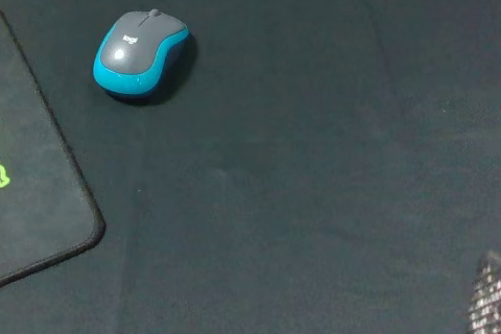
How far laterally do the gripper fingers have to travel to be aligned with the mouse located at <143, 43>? I'd say 4.9 cm to the left.
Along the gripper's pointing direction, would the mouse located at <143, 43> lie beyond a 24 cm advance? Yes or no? Yes
